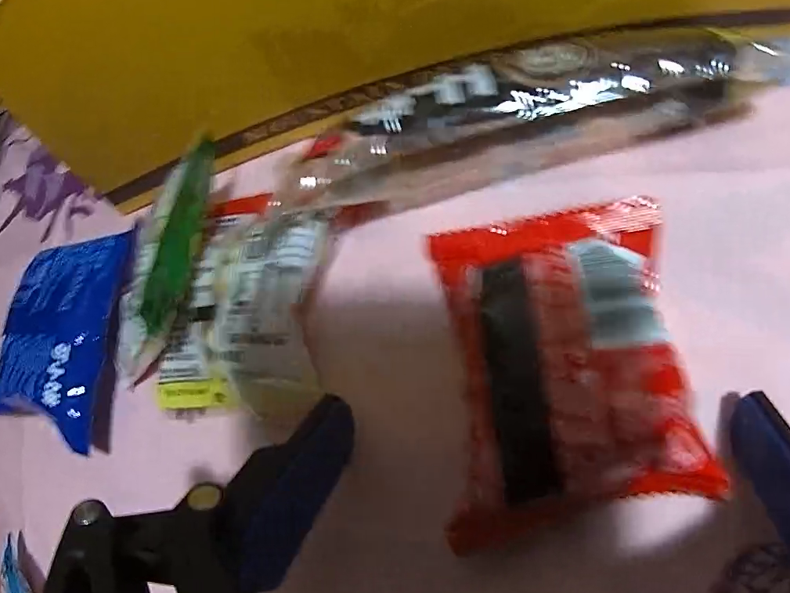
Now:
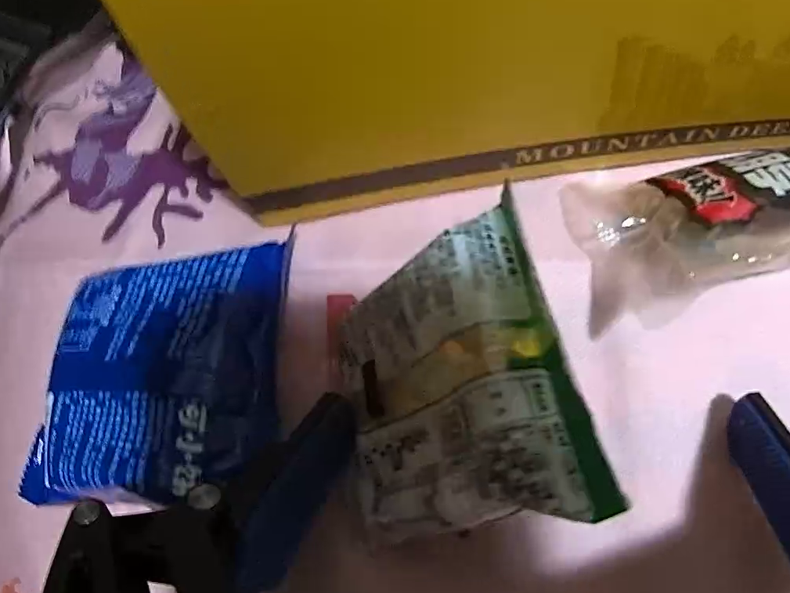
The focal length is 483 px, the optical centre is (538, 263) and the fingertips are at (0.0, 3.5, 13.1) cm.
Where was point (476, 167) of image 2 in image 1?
[225, 150]
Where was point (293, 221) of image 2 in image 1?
[136, 208]
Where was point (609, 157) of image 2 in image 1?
[318, 122]
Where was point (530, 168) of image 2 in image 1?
[263, 143]
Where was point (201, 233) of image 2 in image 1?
[91, 224]
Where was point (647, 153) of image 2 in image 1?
[347, 113]
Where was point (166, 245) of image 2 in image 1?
[74, 234]
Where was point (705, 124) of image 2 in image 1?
[380, 78]
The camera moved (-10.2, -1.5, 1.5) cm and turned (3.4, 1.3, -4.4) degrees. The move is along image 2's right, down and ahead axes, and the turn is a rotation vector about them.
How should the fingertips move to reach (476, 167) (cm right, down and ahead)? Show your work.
In image 1: (225, 150)
Lens distortion: too large to triangulate
Depth by eye: about 13.7 cm
Right of the camera = (x - centre x) * depth / focal length = (476 - 538) * 13.7 / 483 = -1.8 cm
Down from the camera = (y - centre y) * depth / focal length = (167 - 263) * 13.7 / 483 = -2.7 cm
From the fingertips = (right, down, depth) - fingertips = (-1.8, -2.7, 13.7) - (0.0, 3.5, 13.1) = (-1.8, -6.2, 0.6) cm
Between the fingers? no
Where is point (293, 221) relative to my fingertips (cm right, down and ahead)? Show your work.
In image 1: (136, 208)
Lens distortion: too large to triangulate
Depth by eye: about 14.1 cm
Right of the camera: about -7.9 cm
Down from the camera: about -1.3 cm
From the fingertips = (right, down, depth) - fingertips = (-7.9, -1.3, 14.1) - (0.0, 3.5, 13.1) = (-7.9, -4.8, 1.0) cm
Between the fingers? no
